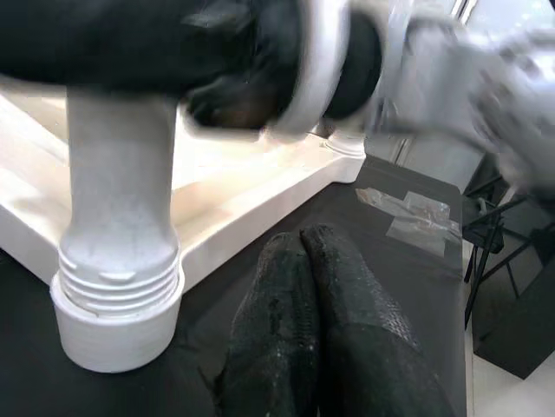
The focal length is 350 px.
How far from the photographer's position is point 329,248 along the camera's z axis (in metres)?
0.078

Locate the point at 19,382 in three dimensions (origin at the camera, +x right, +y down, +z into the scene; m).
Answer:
(-0.112, 0.074, 0.152)

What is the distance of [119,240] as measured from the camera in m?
0.149

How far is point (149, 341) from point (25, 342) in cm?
5.8

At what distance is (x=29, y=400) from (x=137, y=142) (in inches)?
4.61

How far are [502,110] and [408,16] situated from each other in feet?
0.168

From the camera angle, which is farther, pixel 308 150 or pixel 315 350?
pixel 308 150

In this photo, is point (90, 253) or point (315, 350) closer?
point (315, 350)

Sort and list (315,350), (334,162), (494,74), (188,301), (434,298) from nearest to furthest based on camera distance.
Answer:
(315,350) → (494,74) → (188,301) → (434,298) → (334,162)

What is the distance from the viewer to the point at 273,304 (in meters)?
0.064

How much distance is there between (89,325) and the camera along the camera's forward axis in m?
0.153

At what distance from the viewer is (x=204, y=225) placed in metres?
0.239

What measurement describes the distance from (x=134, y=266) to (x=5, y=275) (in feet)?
0.333

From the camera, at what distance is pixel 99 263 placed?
149 mm

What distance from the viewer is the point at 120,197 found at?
140mm

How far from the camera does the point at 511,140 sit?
139 millimetres

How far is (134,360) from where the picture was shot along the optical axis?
16.8 cm

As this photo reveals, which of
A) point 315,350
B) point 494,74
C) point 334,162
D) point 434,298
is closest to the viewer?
point 315,350

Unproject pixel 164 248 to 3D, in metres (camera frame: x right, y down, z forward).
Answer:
(-0.053, 0.018, 0.162)

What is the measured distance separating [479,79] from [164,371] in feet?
0.624

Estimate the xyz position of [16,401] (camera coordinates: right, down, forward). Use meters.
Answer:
(-0.108, 0.078, 0.145)
